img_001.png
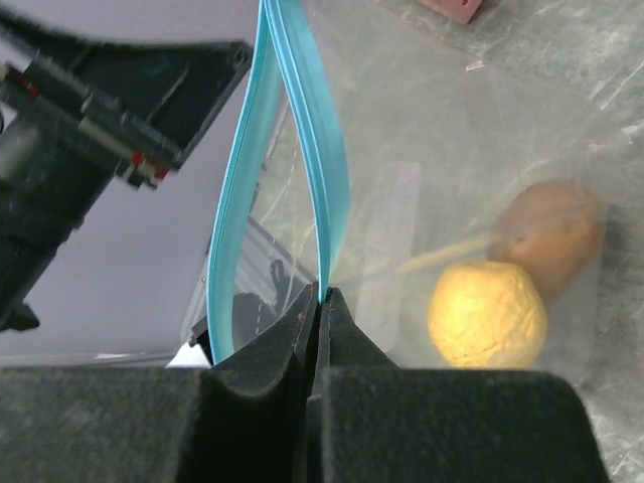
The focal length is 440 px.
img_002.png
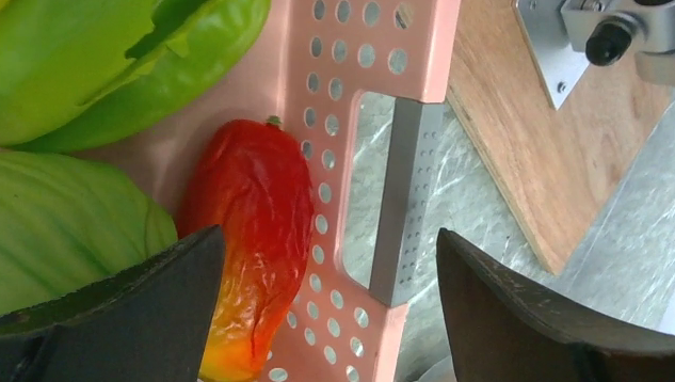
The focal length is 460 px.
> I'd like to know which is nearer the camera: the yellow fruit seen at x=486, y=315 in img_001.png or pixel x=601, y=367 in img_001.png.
the yellow fruit seen at x=486, y=315 in img_001.png
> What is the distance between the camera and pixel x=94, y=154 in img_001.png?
21.5 centimetres
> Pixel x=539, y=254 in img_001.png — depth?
28.4 centimetres
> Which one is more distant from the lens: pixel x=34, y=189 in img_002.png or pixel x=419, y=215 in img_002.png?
pixel x=419, y=215 in img_002.png
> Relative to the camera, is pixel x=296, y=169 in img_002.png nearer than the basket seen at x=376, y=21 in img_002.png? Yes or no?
no
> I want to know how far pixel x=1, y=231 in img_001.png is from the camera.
22.1 centimetres
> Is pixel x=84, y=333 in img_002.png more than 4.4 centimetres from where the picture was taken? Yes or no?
yes
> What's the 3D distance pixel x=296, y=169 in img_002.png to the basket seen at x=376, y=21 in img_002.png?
6.5 centimetres
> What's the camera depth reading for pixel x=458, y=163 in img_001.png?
40.1 centimetres
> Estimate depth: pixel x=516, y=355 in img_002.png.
7.8 centimetres
